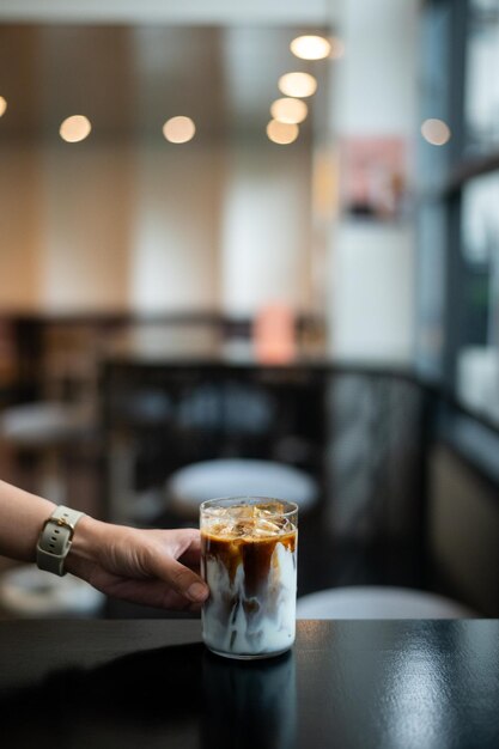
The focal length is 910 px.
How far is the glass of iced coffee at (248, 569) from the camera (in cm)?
87.9
